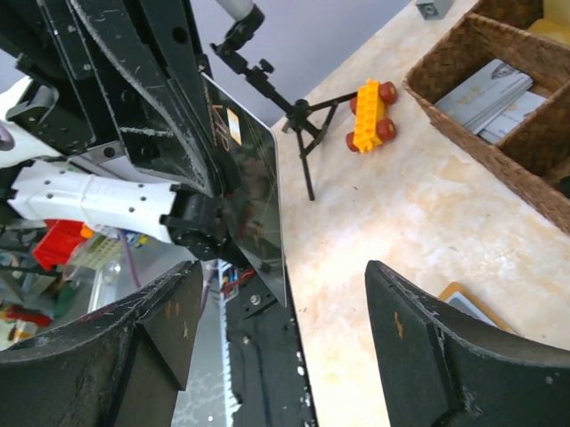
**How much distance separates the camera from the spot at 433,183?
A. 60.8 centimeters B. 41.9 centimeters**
B

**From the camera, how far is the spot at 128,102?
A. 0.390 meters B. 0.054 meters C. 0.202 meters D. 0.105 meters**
C

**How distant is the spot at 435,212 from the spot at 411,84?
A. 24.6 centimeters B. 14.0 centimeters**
B

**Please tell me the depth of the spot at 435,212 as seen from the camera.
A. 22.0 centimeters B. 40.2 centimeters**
B

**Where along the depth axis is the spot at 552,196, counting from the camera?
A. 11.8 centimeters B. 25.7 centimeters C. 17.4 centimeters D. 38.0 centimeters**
B

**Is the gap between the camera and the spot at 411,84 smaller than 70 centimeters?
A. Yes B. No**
A

